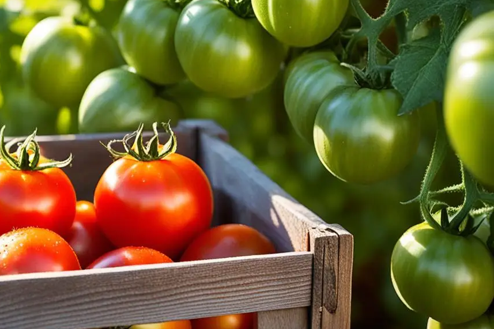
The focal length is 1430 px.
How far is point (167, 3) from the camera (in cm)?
103.0
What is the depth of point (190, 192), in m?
0.932
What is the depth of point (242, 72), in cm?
94.1
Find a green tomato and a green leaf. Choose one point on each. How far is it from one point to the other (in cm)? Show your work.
Green tomato: pixel (225, 49), depth ~ 93.3 cm
Green leaf: pixel (425, 65), depth ~ 78.7 cm
Difference across the image ~ 10.0 cm
Depth difference = 93.3 - 78.7 = 14.6 cm
Distance = sqrt(difference across the image**2 + depth difference**2) = sqrt(10.0**2 + 14.6**2) = 17.7 cm
